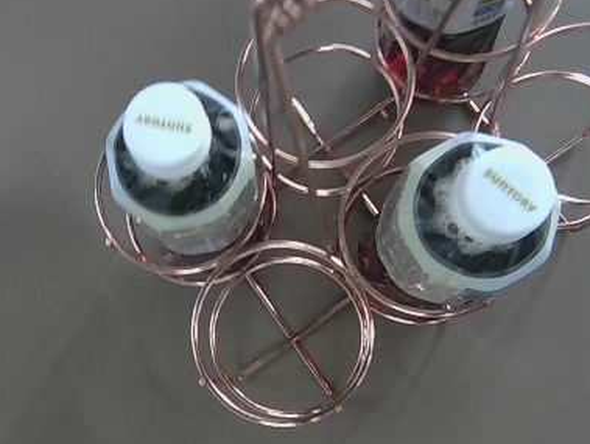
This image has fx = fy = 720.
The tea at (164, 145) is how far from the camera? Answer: 282 mm.
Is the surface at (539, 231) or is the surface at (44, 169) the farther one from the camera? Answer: The surface at (44, 169).
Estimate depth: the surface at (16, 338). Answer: 429 mm.
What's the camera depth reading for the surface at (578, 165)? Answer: 441 mm.
